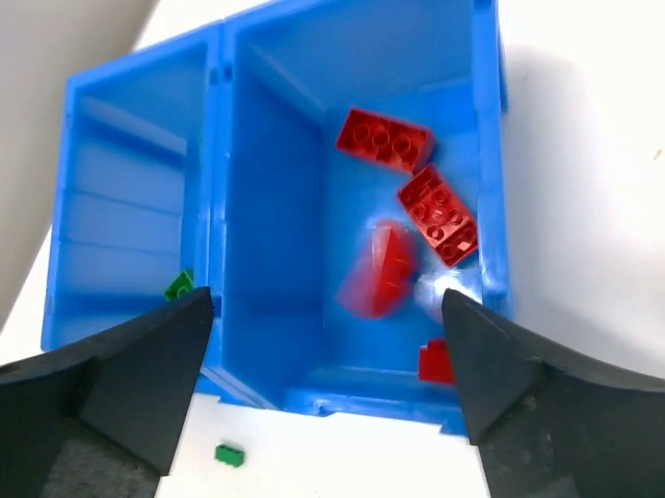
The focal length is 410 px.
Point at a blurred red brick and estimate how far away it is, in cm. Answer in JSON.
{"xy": [379, 272], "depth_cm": 26.2}
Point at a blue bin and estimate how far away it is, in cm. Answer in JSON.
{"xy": [488, 156], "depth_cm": 16.6}
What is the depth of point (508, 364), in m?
0.090
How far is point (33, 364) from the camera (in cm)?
7.9
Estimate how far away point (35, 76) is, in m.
0.448
